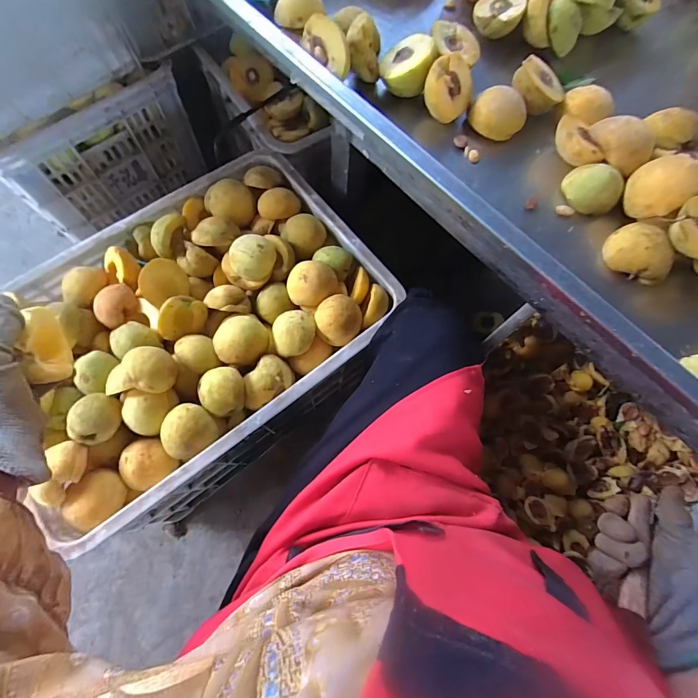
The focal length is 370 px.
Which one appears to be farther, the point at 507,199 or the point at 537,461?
the point at 537,461

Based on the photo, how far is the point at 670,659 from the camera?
303mm

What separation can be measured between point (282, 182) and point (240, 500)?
1.855 ft

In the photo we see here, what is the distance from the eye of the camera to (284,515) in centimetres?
34.3

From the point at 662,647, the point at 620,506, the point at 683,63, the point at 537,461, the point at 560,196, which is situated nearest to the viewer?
the point at 662,647

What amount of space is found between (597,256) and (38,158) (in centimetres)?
85.3

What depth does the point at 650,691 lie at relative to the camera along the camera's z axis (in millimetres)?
203

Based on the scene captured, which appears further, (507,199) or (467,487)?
(507,199)

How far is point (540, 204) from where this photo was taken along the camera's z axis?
16.77 inches

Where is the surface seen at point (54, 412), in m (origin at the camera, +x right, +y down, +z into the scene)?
(-0.375, 0.081, 0.472)

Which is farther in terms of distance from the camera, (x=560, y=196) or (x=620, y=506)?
(x=560, y=196)

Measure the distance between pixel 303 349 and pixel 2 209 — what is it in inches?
35.71

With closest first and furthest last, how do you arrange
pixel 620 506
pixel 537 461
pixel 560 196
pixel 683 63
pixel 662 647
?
pixel 662 647
pixel 620 506
pixel 560 196
pixel 537 461
pixel 683 63

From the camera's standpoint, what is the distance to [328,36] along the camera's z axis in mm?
416

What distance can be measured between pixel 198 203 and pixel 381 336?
36.0 centimetres

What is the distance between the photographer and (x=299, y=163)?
618 mm

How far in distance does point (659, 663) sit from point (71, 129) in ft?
3.305

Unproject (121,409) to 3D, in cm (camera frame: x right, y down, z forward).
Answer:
(-28.6, 7.6, 46.5)

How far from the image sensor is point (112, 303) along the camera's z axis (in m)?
0.501

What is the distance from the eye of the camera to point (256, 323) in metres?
0.499

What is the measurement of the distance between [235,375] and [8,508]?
248 millimetres

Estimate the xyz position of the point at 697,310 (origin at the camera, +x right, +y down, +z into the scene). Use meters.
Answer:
(0.381, -0.042, 0.406)

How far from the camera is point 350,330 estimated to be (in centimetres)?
50.2
